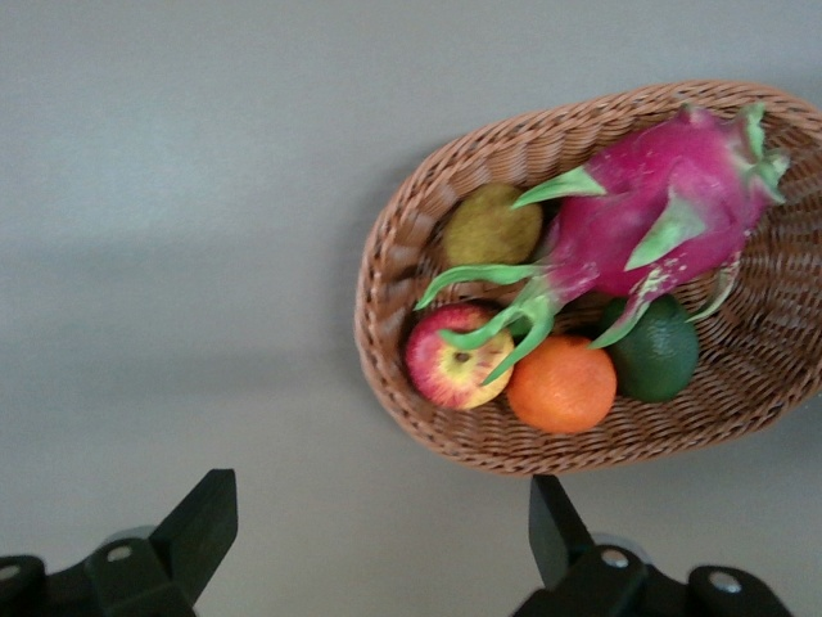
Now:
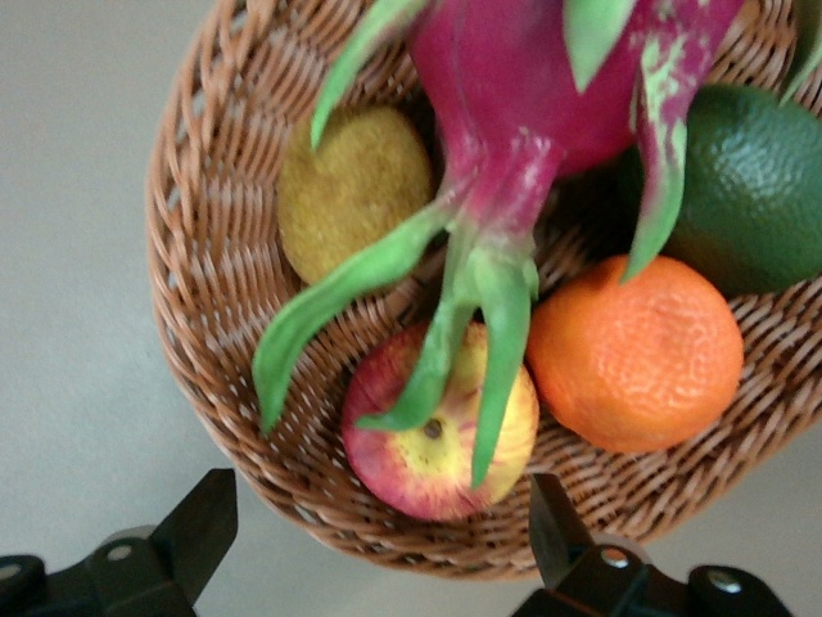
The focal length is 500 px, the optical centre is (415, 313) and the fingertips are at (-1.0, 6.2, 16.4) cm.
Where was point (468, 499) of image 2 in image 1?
[455, 398]
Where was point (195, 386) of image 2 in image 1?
[370, 263]
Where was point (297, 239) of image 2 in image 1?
[462, 233]
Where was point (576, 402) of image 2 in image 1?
[530, 386]
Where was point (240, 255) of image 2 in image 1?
[424, 218]
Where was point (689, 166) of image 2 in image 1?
[640, 320]
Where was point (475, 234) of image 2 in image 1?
[546, 289]
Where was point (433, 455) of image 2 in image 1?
[453, 369]
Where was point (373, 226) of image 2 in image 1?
[499, 253]
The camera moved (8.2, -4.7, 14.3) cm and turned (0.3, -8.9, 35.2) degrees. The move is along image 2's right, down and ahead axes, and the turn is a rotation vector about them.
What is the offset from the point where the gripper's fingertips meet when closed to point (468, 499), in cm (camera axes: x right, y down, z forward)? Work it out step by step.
Same point in image 1: (455, 398)
Lens distortion: small
Corrected for the turn = (455, 398) rotated by (-0.3, 8.9, -35.2) degrees = (574, 340)
Parallax in y = 340 − 499 = -159 px
Pixels from centre = 340 − 313 = 27 px
Depth = (focal length × move down − pixels from centre × move ahead) ÷ parallax = (500 × (-4.7) − 27 × 14.3) ÷ (-159) = (-2350 − 386.1) ÷ (-159) = -2736.1 ÷ (-159) = 17.2 cm
Right of the camera = (x − centre x) × depth ÷ focal length = (468 − 415) × 17.2 ÷ 500 = 1.8 cm
Down from the camera = (y − centre y) × depth ÷ focal length = (499 − 313) × 17.2 ÷ 500 = 6.4 cm
From the fingertips = (right, down, depth) − fingertips = (1.8, 6.4, 17.2) − (-1.0, 6.2, 16.4) = (2.8, 0.2, 0.8) cm
Would closing now pinch that exact spot? maybe
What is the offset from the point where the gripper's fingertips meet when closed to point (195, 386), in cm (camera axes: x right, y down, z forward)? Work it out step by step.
Same point in image 1: (370, 263)
Lens distortion: small
Corrected for the turn = (370, 263) rotated by (-0.3, 8.9, -35.2) degrees = (423, 278)
Parallax in x = 423 − 195 = 228 px
Pixels from centre = 423 − 415 = 8 px
Depth = (focal length × move right − pixels from centre × move ahead) ÷ parallax = (500 × 8.2 − 8 × 14.3) ÷ 228 = (4100 − 114.4) ÷ 228 = 3985.6 ÷ 228 = 17.5 cm
Right of the camera = (x − centre x) × depth ÷ focal length = (195 − 415) × 17.5 ÷ 500 = -7.7 cm
Down from the camera = (y − centre y) × depth ÷ focal length = (386 − 313) × 17.5 ÷ 500 = 2.6 cm
From the fingertips = (right, down, depth) − fingertips = (-7.7, 2.6, 17.5) − (-1.0, 6.2, 16.4) = (-6.7, -3.6, 1.1) cm
Would closing now pinch that exact spot? no
